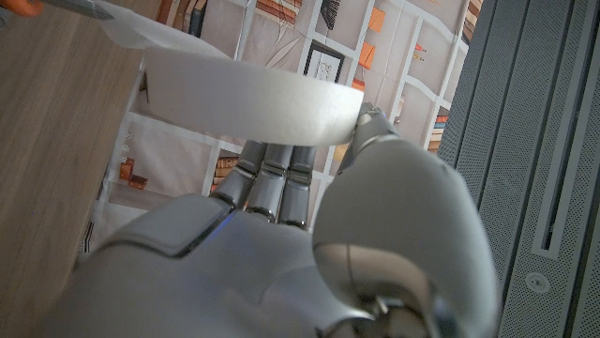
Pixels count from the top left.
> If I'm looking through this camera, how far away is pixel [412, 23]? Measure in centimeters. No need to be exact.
I'd say 61 centimeters.
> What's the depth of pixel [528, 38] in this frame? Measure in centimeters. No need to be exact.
It's roughly 120 centimeters from the lens.
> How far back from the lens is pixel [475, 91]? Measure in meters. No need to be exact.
1.40 meters.
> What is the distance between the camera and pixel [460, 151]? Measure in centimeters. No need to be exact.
About 137 centimeters.
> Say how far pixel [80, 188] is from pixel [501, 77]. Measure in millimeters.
Estimated: 1940 millimeters.
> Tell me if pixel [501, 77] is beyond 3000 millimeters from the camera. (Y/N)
N
